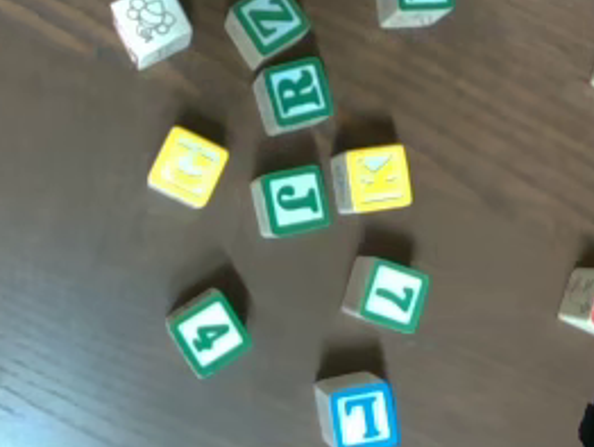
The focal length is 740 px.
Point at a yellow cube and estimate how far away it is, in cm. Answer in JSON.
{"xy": [191, 159], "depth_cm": 35.1}
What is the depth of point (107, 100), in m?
0.38
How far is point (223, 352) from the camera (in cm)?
34.4
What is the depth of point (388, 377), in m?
0.38
